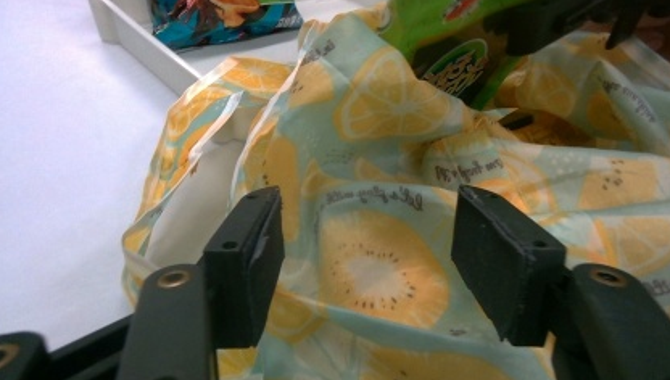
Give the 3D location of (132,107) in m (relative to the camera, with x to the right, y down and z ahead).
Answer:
(-0.141, -0.058, 0.243)

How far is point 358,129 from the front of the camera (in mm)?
127

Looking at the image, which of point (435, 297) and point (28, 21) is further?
point (28, 21)

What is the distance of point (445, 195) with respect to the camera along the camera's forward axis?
0.097m

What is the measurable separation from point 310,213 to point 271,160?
2.2cm

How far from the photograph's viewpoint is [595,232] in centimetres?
9.1

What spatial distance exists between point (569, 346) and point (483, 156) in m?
0.072

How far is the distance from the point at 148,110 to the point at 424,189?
8.68 inches

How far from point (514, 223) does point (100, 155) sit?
0.226 meters

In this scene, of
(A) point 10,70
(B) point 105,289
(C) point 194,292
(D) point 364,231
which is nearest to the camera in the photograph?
(C) point 194,292

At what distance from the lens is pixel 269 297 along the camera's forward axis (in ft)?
0.271

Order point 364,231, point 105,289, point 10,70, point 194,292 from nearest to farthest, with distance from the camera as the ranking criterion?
point 194,292 < point 364,231 < point 105,289 < point 10,70

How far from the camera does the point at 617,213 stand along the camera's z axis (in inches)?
3.73

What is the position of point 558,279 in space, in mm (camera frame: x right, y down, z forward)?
(43, 17, 67)

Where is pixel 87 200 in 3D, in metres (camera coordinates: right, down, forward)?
(-0.133, 0.006, 0.187)

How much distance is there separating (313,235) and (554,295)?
0.065 m

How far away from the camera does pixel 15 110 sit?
0.221m

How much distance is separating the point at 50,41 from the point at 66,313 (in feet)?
0.797

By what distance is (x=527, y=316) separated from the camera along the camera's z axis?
69mm

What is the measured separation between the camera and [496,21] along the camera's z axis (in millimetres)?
150

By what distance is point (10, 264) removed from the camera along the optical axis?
15.8cm

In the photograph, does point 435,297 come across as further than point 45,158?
No

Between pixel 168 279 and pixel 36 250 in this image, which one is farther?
pixel 36 250
